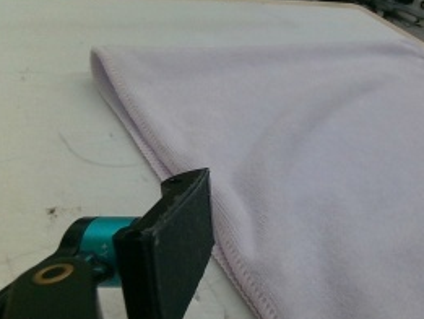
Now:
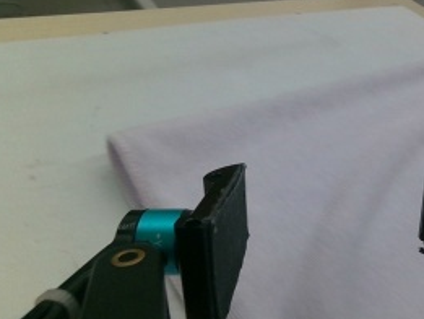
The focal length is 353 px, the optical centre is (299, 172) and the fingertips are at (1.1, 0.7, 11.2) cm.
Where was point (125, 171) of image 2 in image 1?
[105, 73]
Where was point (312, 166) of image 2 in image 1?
[265, 95]
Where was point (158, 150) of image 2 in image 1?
[135, 63]
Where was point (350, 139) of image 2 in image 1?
[299, 82]
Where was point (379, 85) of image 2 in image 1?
[328, 54]
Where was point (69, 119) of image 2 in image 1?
[56, 45]
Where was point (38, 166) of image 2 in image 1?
[27, 73]
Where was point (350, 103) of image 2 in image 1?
[301, 61]
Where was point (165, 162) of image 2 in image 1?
[140, 73]
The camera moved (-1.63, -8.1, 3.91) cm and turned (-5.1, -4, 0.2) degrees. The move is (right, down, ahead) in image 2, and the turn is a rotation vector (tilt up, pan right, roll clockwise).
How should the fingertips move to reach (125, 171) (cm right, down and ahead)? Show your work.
Same point in image 1: (105, 73)
Lens distortion: small
Without the rotation = (105, 73) rotated by (5.1, 4, -0.2) degrees = (131, 43)
Parallax in y = 43 - 171 = -128 px
Pixels from centre = 43 - 172 = -129 px
Depth = (focal length * move down - pixels from centre * move ahead) / parallax = (353 * (-8.1) - (-129) * 3.91) / (-128) = (-2859.3 - (-504.39)) / (-128) = -2354.91 / (-128) = 18.4 cm
Right of the camera = (x - centre x) * depth / focal length = (125 - 299) * 18.4 / 353 = -9.1 cm
Down from the camera = (y - centre y) * depth / focal length = (171 - 172) * 18.4 / 353 = -0.1 cm
Offset = (right, down, depth) - fingertips = (-9.1, -0.1, 18.4) - (1.1, 0.7, 11.2) = (-10.2, -0.8, 7.2) cm
If I closed now, would that point be between the fingertips? no
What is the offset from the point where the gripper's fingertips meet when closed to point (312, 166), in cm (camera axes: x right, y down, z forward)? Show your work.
Same point in image 1: (265, 95)
Lens distortion: small
Without the rotation = (265, 95) rotated by (5.1, 4, -0.2) degrees = (289, 62)
Parallax in y = 62 - 166 = -104 px
Pixels from centre = 62 - 172 = -110 px
Depth = (focal length * move down - pixels from centre * move ahead) / parallax = (353 * (-8.1) - (-110) * 3.91) / (-104) = (-2859.3 - (-430.1)) / (-104) = -2429.2 / (-104) = 23.4 cm
Right of the camera = (x - centre x) * depth / focal length = (312 - 299) * 23.4 / 353 = 0.9 cm
Down from the camera = (y - centre y) * depth / focal length = (166 - 172) * 23.4 / 353 = -0.4 cm
Offset = (right, down, depth) - fingertips = (0.9, -0.4, 23.4) - (1.1, 0.7, 11.2) = (-0.2, -1.1, 12.2) cm
If I closed now, would that point be between the fingertips? no
